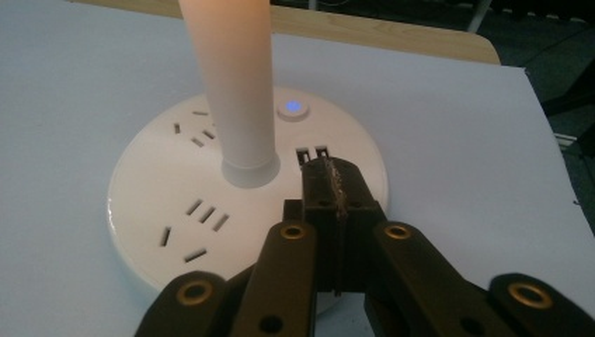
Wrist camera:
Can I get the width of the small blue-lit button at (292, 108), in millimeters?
Something like 15 millimeters.
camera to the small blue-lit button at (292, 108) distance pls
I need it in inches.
Roughly 6.0 inches.
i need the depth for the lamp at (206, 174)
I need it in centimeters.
It's about 12.6 centimeters away.
